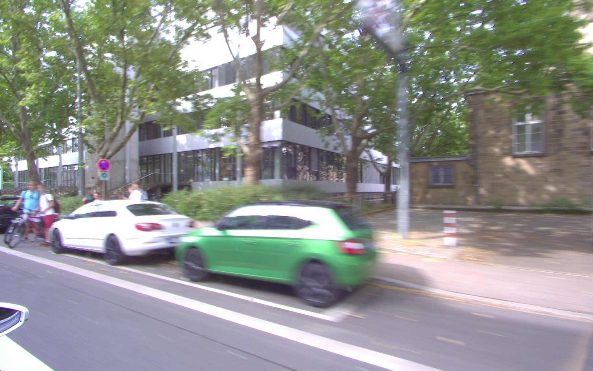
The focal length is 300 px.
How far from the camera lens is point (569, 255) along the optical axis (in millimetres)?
6896

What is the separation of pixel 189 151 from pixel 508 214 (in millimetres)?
27777

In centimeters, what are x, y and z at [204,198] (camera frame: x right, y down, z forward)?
(-363, 30, 1198)

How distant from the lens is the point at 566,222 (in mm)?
12732

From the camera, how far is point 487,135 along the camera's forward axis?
767 inches

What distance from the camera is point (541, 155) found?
17937 mm

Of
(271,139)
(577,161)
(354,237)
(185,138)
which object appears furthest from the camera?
(185,138)

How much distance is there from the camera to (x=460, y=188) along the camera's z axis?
66.5 ft

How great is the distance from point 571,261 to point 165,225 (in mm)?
8796

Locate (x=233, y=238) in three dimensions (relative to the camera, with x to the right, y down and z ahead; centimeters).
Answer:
(-105, 75, 503)

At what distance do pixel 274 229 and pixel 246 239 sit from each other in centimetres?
49

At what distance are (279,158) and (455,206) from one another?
552 inches

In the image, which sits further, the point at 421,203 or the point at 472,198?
the point at 421,203

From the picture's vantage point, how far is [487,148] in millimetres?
19458

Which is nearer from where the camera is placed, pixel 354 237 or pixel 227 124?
pixel 354 237

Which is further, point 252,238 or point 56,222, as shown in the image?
point 56,222

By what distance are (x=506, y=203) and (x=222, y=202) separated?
17.8m

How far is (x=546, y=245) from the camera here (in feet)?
26.3

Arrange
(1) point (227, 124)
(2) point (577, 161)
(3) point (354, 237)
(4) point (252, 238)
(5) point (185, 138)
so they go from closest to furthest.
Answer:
(3) point (354, 237)
(4) point (252, 238)
(1) point (227, 124)
(2) point (577, 161)
(5) point (185, 138)

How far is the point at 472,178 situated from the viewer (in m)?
19.9

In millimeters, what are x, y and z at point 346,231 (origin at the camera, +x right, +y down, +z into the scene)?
(702, 541, 4273)

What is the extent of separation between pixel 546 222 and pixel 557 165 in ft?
23.9

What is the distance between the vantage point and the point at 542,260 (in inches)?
258
